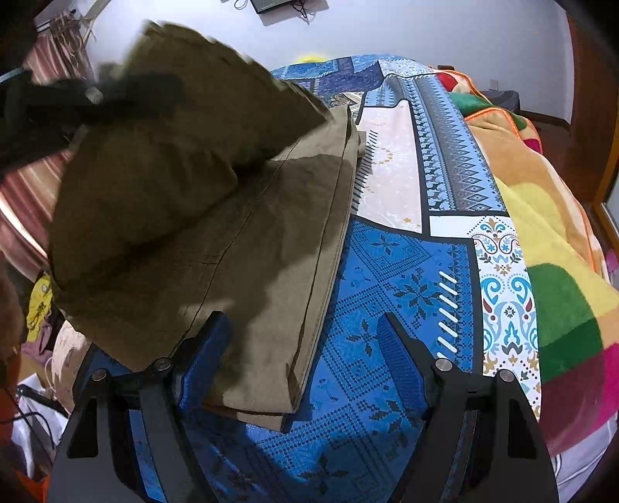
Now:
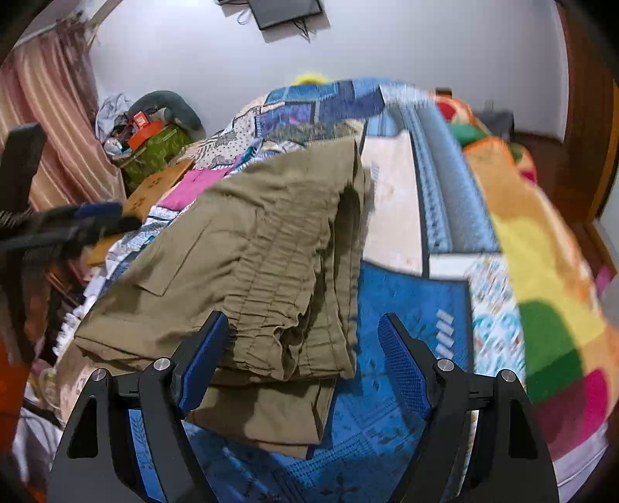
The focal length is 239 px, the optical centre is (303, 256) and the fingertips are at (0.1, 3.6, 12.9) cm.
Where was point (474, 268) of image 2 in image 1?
[479, 229]
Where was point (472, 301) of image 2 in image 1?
[478, 260]
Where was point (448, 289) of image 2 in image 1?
[451, 248]
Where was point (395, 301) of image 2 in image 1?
[392, 260]
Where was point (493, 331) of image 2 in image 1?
[502, 293]
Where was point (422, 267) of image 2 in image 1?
[422, 227]
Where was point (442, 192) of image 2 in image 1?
[442, 156]
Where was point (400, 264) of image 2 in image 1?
[398, 223]
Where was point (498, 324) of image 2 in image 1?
[507, 287]
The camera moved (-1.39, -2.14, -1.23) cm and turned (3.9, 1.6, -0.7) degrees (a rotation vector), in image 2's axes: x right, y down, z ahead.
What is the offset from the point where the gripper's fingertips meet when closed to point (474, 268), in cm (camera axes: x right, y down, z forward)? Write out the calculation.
In image 1: (479, 229)
Lens distortion: too large to triangulate
Depth: about 18.1 cm
Right of the camera: about 15.9 cm
Down from the camera: about 1.1 cm
Offset = (right, down, depth) - fingertips = (15.9, 1.1, 18.1) - (0.1, 3.6, 12.9) = (15.8, -2.5, 5.2) cm
Between the fingers? no
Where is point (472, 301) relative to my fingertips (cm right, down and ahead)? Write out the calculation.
In image 1: (478, 260)
Lens distortion: too large to triangulate
Depth: about 16.0 cm
Right of the camera: about 14.0 cm
Down from the camera: about 3.7 cm
Offset = (right, down, depth) - fingertips = (14.0, 3.7, 16.0) - (0.1, 3.6, 12.9) = (13.9, 0.1, 3.1) cm
Between the fingers? no
